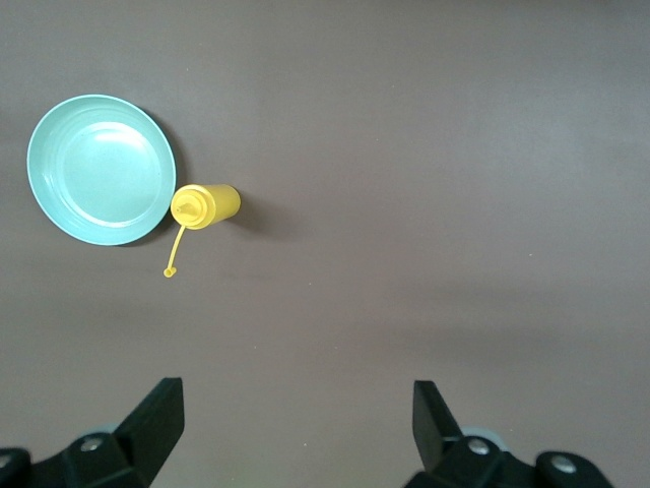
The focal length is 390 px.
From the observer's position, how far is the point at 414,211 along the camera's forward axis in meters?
0.556

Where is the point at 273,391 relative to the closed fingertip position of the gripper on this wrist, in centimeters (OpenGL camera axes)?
(-7.2, -16.5, -44.0)

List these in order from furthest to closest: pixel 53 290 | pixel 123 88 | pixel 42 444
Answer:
pixel 42 444 → pixel 53 290 → pixel 123 88

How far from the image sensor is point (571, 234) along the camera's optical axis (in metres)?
0.562

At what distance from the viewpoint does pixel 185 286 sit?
1.888 feet

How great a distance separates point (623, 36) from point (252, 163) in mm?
523

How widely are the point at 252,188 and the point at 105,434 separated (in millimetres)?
462

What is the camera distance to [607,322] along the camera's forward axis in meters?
0.584

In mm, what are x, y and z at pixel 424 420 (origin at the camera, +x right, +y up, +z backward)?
(32, -58, -130)

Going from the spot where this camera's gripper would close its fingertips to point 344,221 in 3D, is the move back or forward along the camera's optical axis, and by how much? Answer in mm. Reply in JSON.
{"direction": "forward", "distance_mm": 394}

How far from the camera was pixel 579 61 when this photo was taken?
0.523 m

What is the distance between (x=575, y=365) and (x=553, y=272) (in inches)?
6.04

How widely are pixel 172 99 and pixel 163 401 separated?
0.497 m

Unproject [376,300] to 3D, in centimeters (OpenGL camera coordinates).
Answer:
(7.1, -8.0, -57.8)

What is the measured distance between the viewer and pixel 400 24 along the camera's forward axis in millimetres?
515

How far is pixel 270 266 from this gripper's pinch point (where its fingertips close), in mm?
413

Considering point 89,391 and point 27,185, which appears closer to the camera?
point 27,185

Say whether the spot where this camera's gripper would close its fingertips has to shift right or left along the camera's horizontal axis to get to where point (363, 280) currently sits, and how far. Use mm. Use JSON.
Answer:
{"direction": "right", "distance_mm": 62}

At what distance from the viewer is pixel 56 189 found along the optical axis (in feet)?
1.767

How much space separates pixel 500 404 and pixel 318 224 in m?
0.398

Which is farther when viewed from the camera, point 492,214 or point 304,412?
point 304,412

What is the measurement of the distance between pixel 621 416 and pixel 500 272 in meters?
0.310

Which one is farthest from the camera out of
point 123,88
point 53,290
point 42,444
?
point 42,444

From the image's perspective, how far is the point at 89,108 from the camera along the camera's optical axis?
518 mm

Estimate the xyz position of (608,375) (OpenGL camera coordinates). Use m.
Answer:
(0.433, -0.200, -0.599)

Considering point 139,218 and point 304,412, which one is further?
point 304,412

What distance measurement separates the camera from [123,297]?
57.8cm
